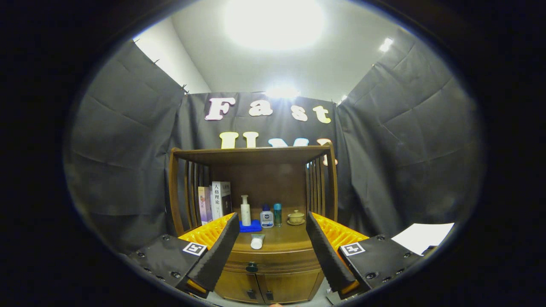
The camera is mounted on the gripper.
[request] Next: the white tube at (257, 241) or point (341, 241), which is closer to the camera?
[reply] point (341, 241)
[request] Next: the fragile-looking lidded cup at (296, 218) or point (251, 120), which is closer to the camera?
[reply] the fragile-looking lidded cup at (296, 218)
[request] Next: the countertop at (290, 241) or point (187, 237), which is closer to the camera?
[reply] point (187, 237)
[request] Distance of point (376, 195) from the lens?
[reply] 82.3 centimetres
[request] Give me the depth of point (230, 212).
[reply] 61.4 centimetres
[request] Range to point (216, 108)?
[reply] 119.7 centimetres
